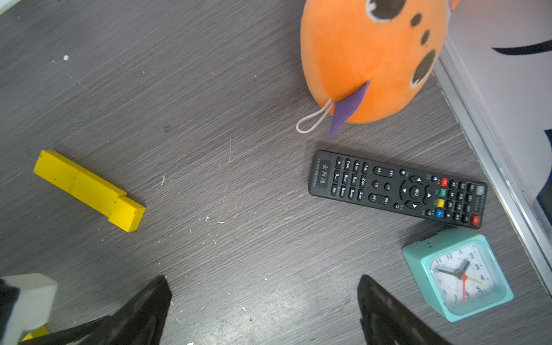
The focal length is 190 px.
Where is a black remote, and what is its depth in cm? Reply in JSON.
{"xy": [397, 191], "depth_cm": 19.2}
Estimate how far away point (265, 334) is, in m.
0.222
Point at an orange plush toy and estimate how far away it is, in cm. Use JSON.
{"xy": [371, 60], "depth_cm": 13.1}
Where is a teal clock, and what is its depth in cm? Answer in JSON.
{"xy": [456, 274], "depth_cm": 17.7}
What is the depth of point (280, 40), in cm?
23.2
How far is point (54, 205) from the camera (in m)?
0.264
